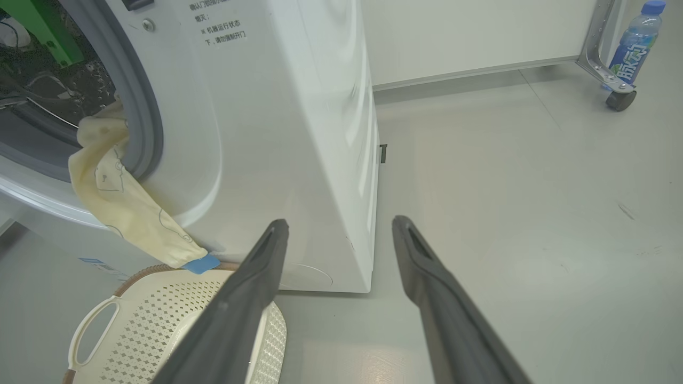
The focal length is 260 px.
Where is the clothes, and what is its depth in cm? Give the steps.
Position in the image: (122, 208)
Edge pixels: (82, 119), (170, 266)
Apparent size = √((170 − 82)² + (266 − 119)²) = 171 px
Physical size ≈ 23.3 cm
Depth = focal length × physical size / apparent size = 260 × 23.3 / 171 = 35.4 cm
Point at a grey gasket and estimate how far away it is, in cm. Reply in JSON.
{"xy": [143, 112], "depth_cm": 23.8}
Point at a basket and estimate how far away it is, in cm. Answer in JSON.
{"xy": [160, 319], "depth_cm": 48.4}
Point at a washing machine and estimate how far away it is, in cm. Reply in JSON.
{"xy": [299, 133], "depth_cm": 21.4}
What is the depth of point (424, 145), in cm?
70.5
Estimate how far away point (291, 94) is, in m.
0.189
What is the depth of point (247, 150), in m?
0.233
